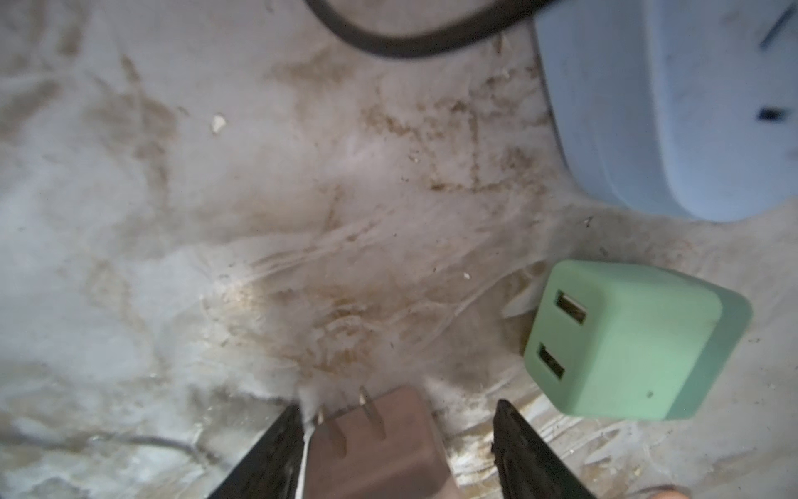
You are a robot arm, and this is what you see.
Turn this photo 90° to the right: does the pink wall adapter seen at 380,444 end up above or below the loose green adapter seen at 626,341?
above

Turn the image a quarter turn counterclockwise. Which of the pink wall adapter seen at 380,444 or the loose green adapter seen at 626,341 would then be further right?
the pink wall adapter

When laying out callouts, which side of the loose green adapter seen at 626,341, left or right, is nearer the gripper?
left

